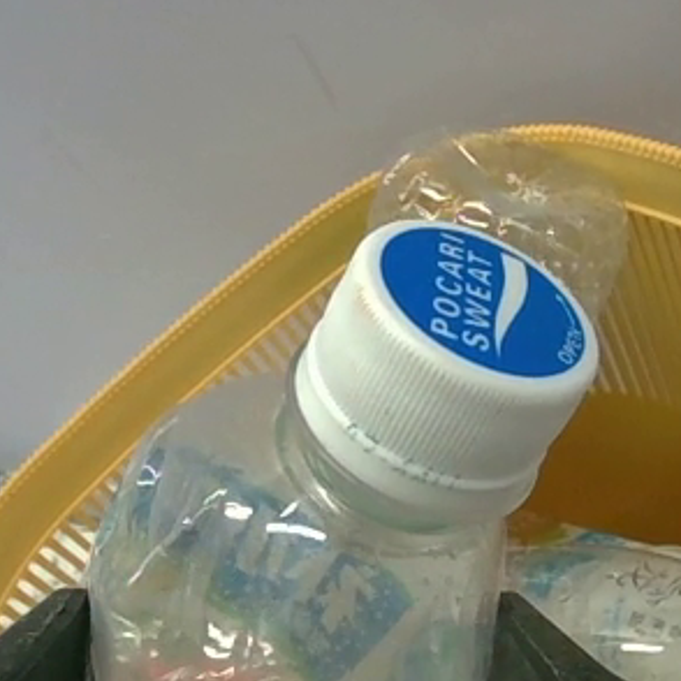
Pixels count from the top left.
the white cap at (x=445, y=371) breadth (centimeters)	3.3
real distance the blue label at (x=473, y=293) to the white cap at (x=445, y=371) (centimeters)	1.5
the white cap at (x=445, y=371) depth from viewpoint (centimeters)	12.0
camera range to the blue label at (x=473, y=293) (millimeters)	129
